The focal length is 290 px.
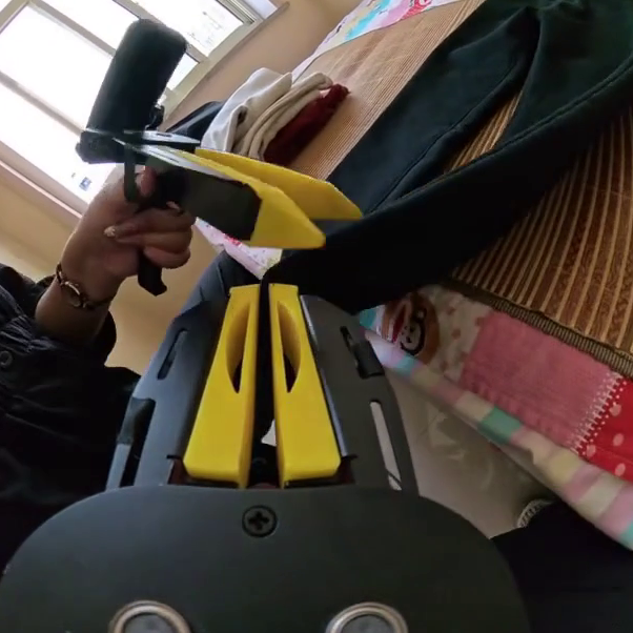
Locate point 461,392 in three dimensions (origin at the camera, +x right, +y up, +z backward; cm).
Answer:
(11.1, -5.8, -21.0)

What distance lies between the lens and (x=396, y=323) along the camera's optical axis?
26.4cm

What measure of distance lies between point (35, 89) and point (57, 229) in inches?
31.71

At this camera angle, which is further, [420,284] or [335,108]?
[335,108]

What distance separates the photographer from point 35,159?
887 mm

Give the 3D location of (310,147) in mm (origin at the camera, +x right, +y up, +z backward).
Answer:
(-1, 323, -511)

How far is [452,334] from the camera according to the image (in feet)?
0.720

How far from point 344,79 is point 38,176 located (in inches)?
59.38

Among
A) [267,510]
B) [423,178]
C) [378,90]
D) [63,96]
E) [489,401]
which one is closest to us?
[267,510]

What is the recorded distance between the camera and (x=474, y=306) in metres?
0.210

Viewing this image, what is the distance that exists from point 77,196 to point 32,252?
38.6cm

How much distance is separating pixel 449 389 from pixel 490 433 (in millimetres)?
47

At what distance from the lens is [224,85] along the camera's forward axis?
114.2 cm

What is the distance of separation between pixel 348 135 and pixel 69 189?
4.818ft

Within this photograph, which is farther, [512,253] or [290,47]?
[290,47]

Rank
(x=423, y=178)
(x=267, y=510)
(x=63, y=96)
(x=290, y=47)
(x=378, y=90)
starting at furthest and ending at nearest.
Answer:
(x=290, y=47), (x=63, y=96), (x=378, y=90), (x=423, y=178), (x=267, y=510)

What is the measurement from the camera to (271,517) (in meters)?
0.049

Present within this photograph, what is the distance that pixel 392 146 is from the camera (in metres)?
0.316

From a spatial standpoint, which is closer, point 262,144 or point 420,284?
point 420,284

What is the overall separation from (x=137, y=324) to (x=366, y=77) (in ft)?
5.184

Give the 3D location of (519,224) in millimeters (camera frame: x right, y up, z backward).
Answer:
(166, 68, -202)

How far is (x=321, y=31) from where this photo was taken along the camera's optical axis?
4.035 ft

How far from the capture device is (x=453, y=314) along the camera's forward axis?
0.221 m
